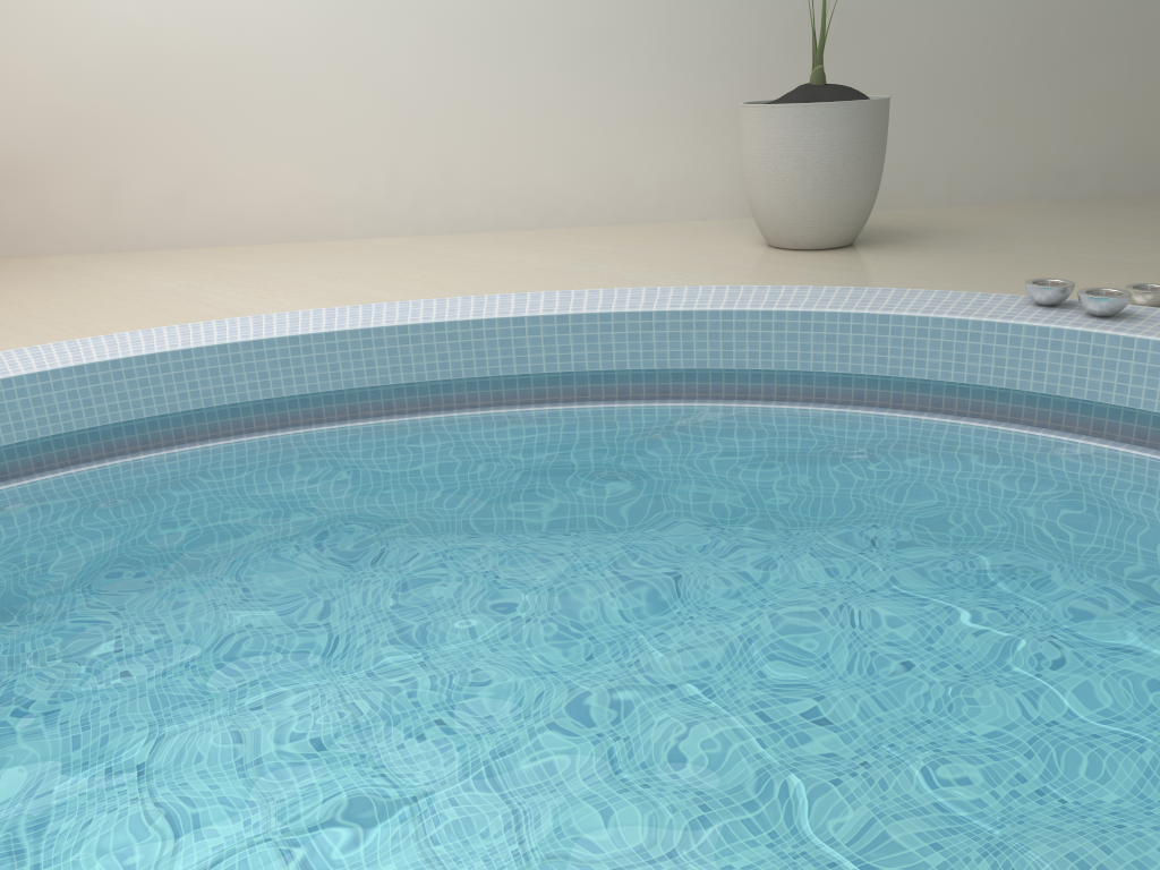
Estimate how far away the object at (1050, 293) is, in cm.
306.8
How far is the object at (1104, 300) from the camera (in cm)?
291.5
